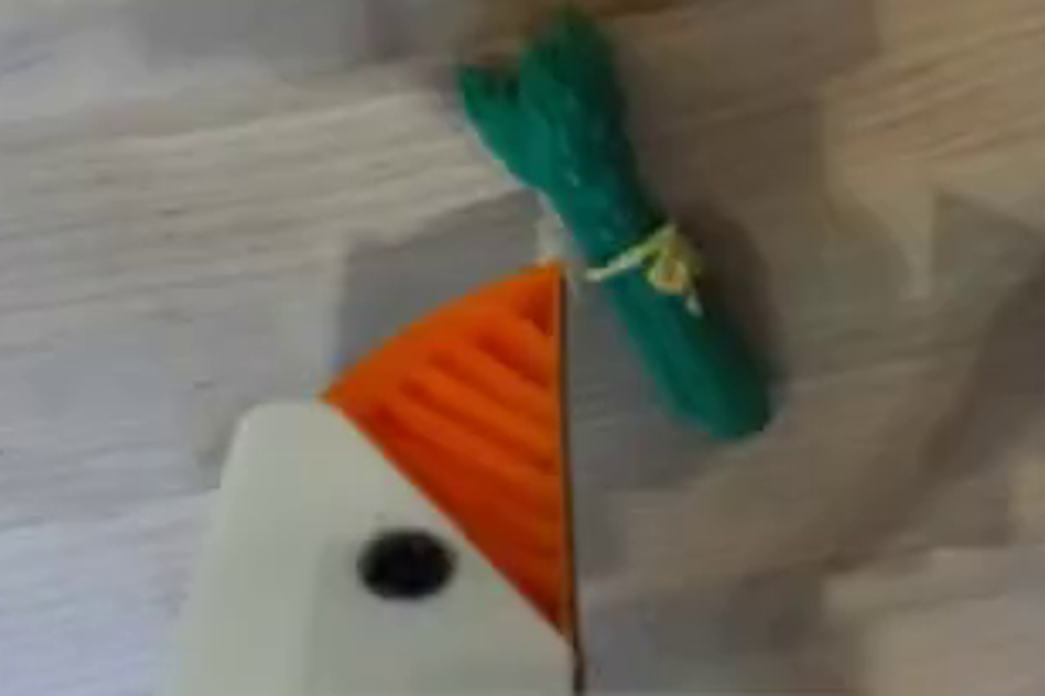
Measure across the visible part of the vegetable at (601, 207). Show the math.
Physical span ≈ 9.8 cm
Endpoints: (519, 42), (718, 439)
Span in pixels = √((718 - 519)² + (439 - 42)²) = 444 px
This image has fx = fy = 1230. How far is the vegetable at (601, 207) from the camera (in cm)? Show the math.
Distance from the camera = focal length · physical span / span in pixels = 1230 · 9.8 / 444 = 27.1 cm
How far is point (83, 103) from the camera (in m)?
0.28
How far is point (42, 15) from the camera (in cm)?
27.5
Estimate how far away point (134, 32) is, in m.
0.28
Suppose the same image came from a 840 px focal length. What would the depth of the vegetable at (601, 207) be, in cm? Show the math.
Distance from the camera = focal length · physical span / span in pixels = 840 · 9.8 / 444 = 18.5 cm
